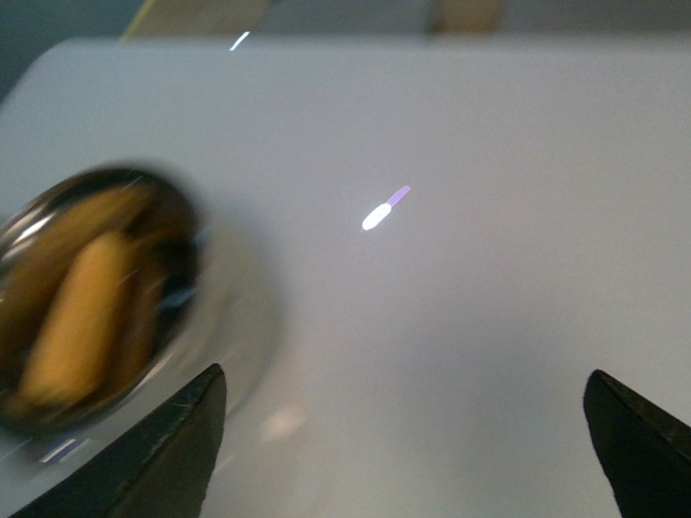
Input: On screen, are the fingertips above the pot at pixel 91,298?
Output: No.
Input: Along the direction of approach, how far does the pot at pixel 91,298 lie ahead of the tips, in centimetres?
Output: About 23.7 centimetres along the axis.
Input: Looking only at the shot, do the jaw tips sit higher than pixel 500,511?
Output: Yes.
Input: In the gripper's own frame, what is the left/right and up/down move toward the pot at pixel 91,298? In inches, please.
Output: Move 9.2 inches left and 5.0 inches down.
